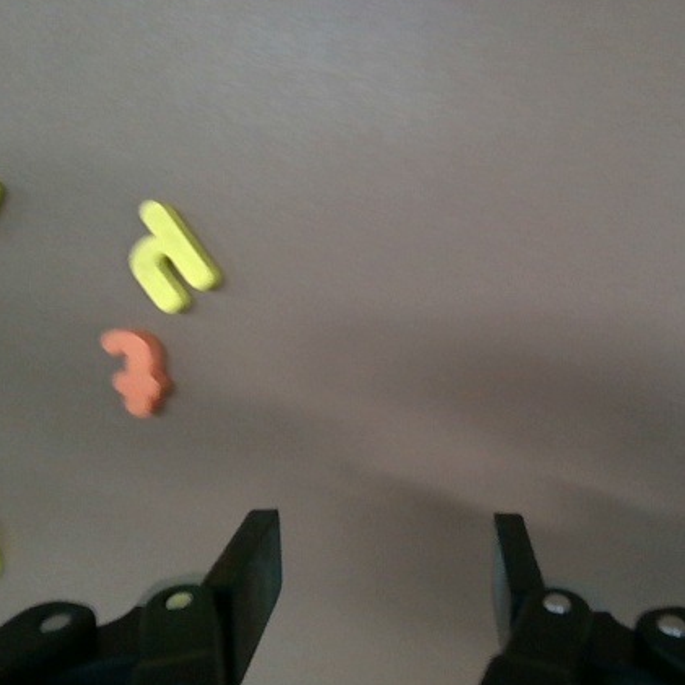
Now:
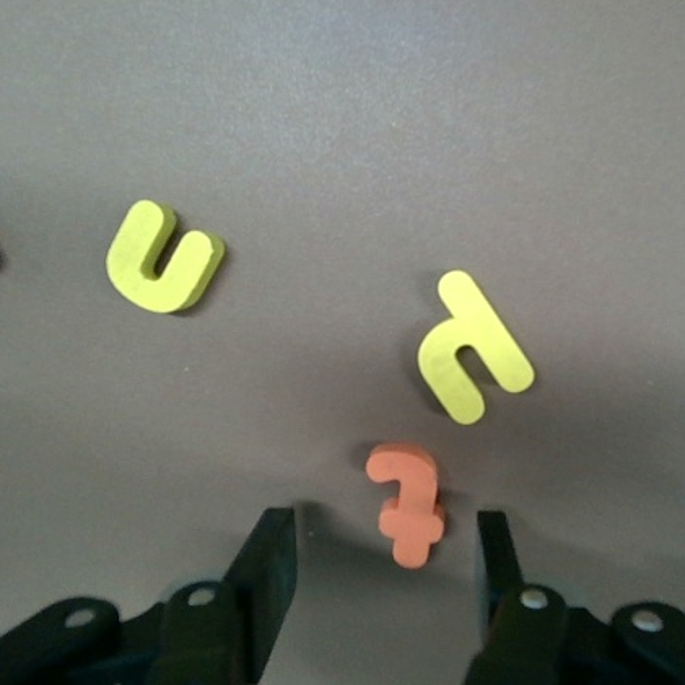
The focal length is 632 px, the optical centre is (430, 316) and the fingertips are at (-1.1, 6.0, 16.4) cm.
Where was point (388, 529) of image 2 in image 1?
[119, 387]
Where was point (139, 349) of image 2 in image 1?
out of view
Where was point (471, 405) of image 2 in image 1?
[171, 300]
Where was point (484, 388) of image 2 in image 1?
[181, 287]
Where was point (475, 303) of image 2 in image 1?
[166, 223]
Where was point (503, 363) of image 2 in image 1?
[191, 269]
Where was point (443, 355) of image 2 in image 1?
[146, 262]
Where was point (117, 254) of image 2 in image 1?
out of view
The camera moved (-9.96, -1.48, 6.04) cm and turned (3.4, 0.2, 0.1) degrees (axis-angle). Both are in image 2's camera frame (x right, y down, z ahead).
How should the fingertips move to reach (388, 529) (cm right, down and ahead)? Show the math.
Same point in image 1: (119, 387)
Lens distortion: small
Corrected for the turn = (119, 387) rotated by (-3.4, -0.2, -0.1) degrees = (114, 426)
Shift in x = 114 - 388 = -274 px
Pixels from centre = 114 - 430 = -316 px
Depth = (focal length * move right - pixels from centre * move ahead) / shift = (632 * (-9.96) - (-316) * 6.04) / (-274) = (-6294.72 - (-1908.64)) / (-274) = -4386.08 / (-274) = 16.0 cm
Right of the camera = (x - centre x) * depth / focal length = (388 - 430) * 16.0 / 632 = -1.1 cm
Down from the camera = (y - centre y) * depth / focal length = (529 - 316) * 16.0 / 632 = 5.4 cm
Offset = (right, down, depth) - fingertips = (-1.1, 5.4, 16.0) - (-1.1, 6.0, 16.4) = (0.0, -0.6, -0.4) cm
Between the fingers? yes
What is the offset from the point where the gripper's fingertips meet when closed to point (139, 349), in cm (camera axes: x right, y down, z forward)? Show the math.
Same point in image 1: out of view, so can't triangulate
Estimated depth ≈ 16.4 cm
Right of the camera = (x - centre x) * depth / focal length = (139 - 430) * 16.4 / 632 = -7.6 cm
Down from the camera = (y - centre y) * depth / focal length = (349 - 316) * 16.4 / 632 = 0.9 cm
Offset = (right, down, depth) - fingertips = (-7.6, 0.9, 16.4) - (-1.1, 6.0, 16.4) = (-6.5, -5.1, 0.0) cm
Between the fingers? no
